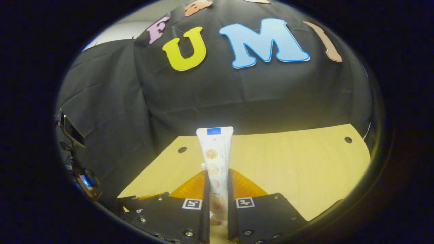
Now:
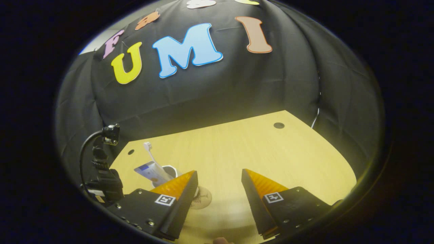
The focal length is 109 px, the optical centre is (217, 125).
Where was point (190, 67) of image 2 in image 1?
[272, 62]
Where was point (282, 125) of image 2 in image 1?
[350, 140]
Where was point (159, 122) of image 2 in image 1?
[224, 119]
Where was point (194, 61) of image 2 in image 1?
[278, 56]
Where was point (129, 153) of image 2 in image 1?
[179, 151]
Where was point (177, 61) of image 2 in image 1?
[256, 52]
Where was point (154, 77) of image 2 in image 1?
[224, 67]
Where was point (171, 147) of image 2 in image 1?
[242, 152]
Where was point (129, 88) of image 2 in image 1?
[187, 77]
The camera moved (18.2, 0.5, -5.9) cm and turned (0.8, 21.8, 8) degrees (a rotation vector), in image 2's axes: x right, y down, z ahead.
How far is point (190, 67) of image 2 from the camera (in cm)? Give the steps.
In image 1: (272, 62)
Lens distortion: too large to triangulate
Estimated depth ≈ 45.9 cm
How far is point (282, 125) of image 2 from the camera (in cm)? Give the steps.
In image 1: (350, 140)
Lens distortion: too large to triangulate
Estimated depth ≈ 43.9 cm
